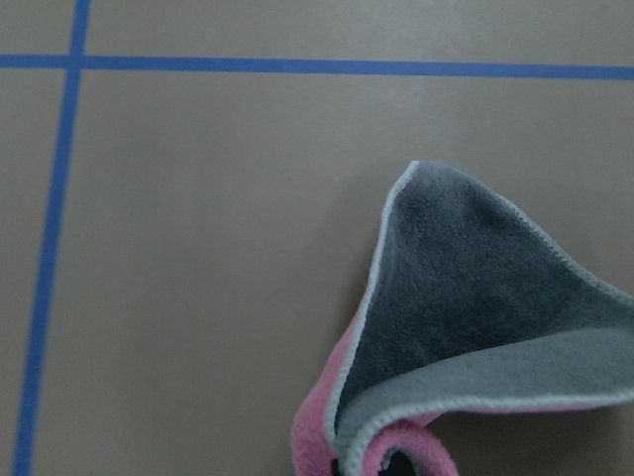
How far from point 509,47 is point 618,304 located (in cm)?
18.0

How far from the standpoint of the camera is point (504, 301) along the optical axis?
0.266 meters

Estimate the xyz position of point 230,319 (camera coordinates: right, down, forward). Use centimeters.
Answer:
(-5.1, 4.8, 26.7)

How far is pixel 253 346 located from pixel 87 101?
0.623ft

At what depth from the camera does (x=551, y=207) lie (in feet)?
0.937

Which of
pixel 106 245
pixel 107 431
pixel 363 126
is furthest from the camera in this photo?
pixel 363 126

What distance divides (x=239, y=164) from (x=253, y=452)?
169 millimetres

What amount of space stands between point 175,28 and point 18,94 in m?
0.110

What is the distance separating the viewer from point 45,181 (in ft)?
0.928

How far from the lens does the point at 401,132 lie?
0.968 feet

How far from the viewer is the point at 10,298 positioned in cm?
26.7

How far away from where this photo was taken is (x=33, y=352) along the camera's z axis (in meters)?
0.261

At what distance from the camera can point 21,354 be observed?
260 mm

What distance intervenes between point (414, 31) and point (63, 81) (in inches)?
9.26

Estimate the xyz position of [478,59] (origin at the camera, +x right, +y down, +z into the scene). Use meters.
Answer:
(0.108, -0.119, 0.308)

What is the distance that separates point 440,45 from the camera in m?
0.310

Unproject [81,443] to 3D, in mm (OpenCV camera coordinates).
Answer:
(-130, 114, 251)

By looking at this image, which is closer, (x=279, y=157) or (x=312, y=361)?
(x=312, y=361)

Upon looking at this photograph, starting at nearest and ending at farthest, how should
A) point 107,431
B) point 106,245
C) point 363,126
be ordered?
point 107,431
point 106,245
point 363,126

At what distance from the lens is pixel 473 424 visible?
25.6cm

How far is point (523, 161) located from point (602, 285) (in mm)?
88

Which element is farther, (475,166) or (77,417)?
(475,166)
